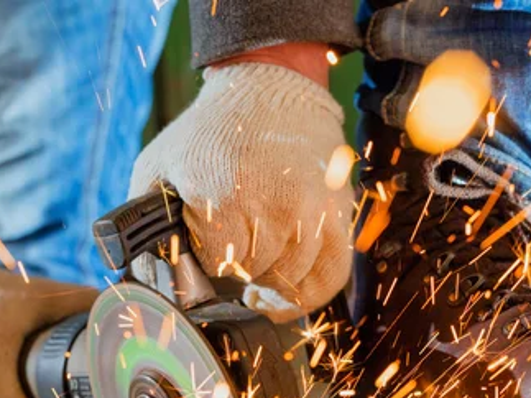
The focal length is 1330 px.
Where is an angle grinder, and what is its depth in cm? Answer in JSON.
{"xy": [178, 370], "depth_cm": 59.1}
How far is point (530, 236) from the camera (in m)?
0.746
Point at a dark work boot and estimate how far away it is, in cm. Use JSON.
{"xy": [510, 352], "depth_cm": 66.8}
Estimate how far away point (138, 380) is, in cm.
61.3
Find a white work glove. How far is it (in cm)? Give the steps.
Position in the image: (258, 186)
Edge pixels: (219, 68), (301, 314)
Apparent size = √((301 - 219)² + (314 - 68)²) = 259 px
Real size ≈ 12.8 cm
Distance = focal length · real size / apparent size = 1330 · 12.8 / 259 = 65.7 cm
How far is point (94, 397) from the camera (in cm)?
64.6
